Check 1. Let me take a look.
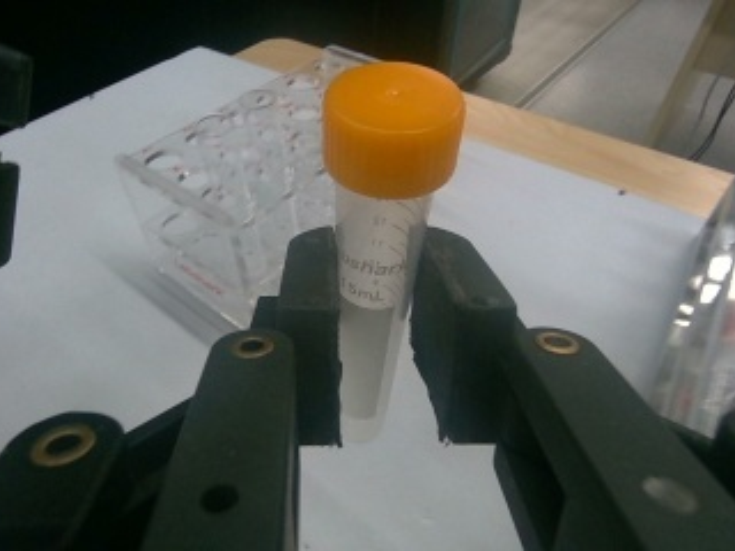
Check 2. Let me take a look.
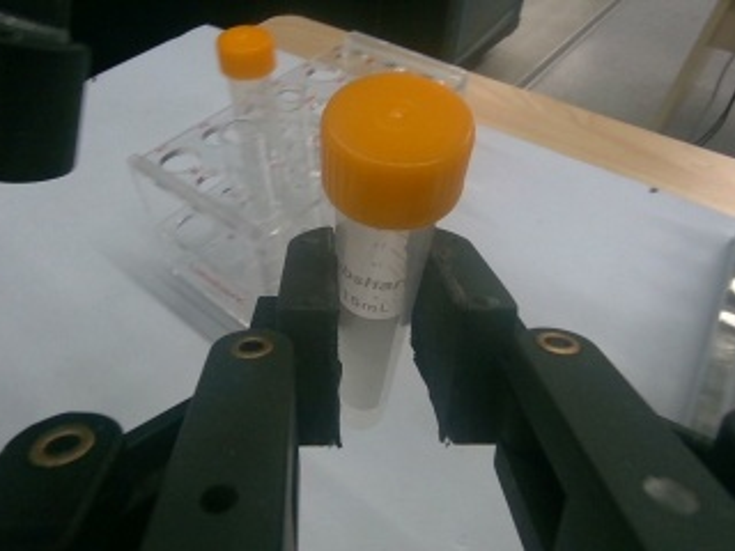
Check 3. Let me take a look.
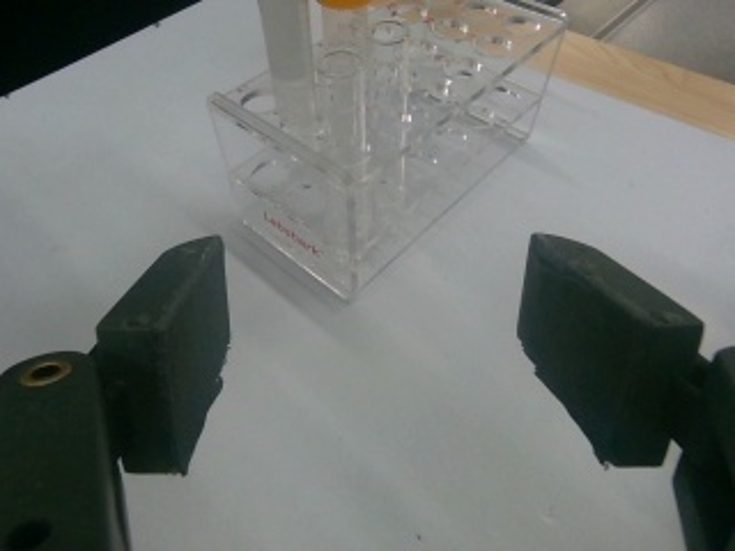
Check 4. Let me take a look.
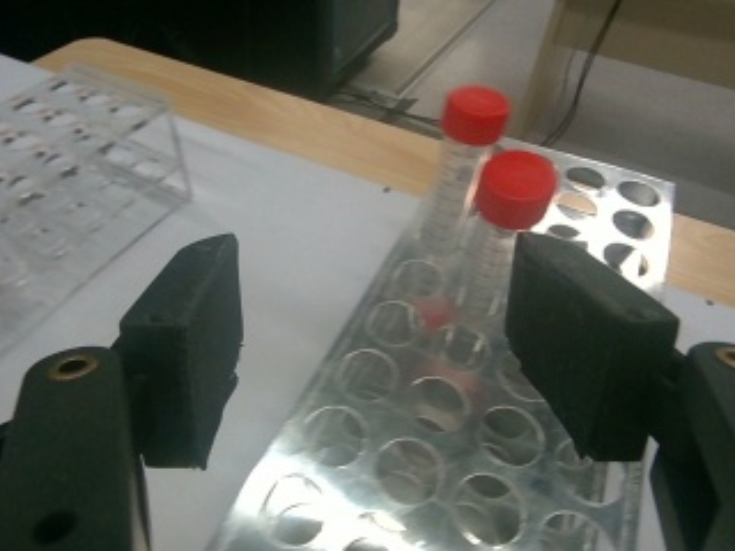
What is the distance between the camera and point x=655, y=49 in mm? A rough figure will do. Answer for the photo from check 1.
2189 mm

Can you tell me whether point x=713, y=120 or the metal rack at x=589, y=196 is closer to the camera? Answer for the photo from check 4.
The metal rack at x=589, y=196

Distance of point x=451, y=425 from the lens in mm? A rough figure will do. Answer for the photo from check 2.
84 mm

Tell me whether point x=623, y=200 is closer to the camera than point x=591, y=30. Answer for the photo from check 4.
Yes

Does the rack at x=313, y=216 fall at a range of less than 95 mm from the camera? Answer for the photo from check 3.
No

